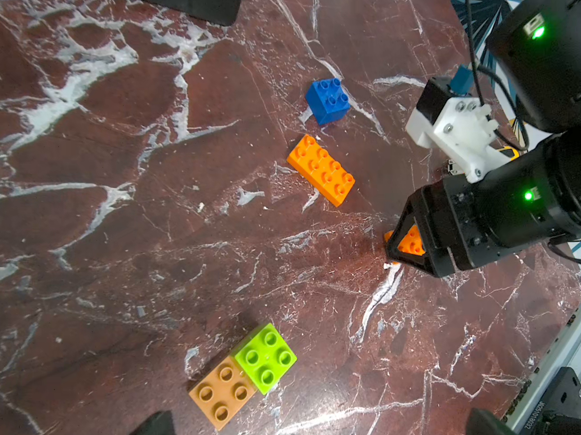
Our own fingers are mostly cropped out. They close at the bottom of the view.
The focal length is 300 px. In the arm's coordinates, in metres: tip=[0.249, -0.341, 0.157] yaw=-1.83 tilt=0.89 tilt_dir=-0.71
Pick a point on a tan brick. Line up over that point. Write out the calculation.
Tan brick: at (222, 392)
Going straight down, the gripper lands at: (227, 384)
Error right in the picture ≈ -0.003 m
Error up in the picture ≈ -0.004 m
Picture right, in the arm's axes = (cos(yaw), sin(yaw)) = (cos(-1.83), sin(-1.83)) = (-0.256, -0.967)
Picture up, in the arm's axes = (-sin(yaw), cos(yaw)) = (0.967, -0.256)
Move = error right × picture right + error up × picture up = -0.003 × (-0.256, -0.967) + (-0.004) × (0.967, -0.256) = (-0.003, 0.004) m
Goal = tip + move = (0.249, -0.341) + (-0.003, 0.004) = (0.246, -0.337) m
Length of the move = √((-0.003)² + 0.004²) = 0.005 m
Lined up to begin with (within 0.02 m)? 0.005 < 0.02, so yes
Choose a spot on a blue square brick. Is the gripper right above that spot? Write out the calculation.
Blue square brick: at (328, 100)
Going straight down, the gripper lands at: (227, 384)
Error right in the picture ≈ 0.069 m
Error up in the picture ≈ 0.236 m
Picture right, in the arm's axes = (cos(yaw), sin(yaw)) = (cos(-1.83), sin(-1.83)) = (-0.256, -0.967)
Picture up, in the arm's axes = (-sin(yaw), cos(yaw)) = (0.967, -0.256)
Move = error right × picture right + error up × picture up = 0.069 × (-0.256, -0.967) + 0.236 × (0.967, -0.256) = (0.211, -0.127) m
Goal = tip + move = (0.249, -0.341) + (0.211, -0.127) = (0.460, -0.468) m
Length of the move = √(0.211² + (-0.127)²) = 0.246 m
Lined up (within 0.02 m)? 0.246 ≥ 0.02, so no
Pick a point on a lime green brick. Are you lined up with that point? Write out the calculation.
Lime green brick: at (267, 359)
Going straight down, the gripper lands at: (227, 384)
Error right in the picture ≈ 0.021 m
Error up in the picture ≈ 0.016 m
Picture right, in the arm's axes = (cos(yaw), sin(yaw)) = (cos(-1.83), sin(-1.83)) = (-0.256, -0.967)
Picture up, in the arm's axes = (-sin(yaw), cos(yaw)) = (0.967, -0.256)
Move = error right × picture right + error up × picture up = 0.021 × (-0.256, -0.967) + 0.016 × (0.967, -0.256) = (0.010, -0.024) m
Goal = tip + move = (0.249, -0.341) + (0.010, -0.024) = (0.259, -0.365) m
Length of the move = √(0.010² + (-0.024)²) = 0.026 m
Lined up (within 0.02 m)? 0.026 ≥ 0.02, so no
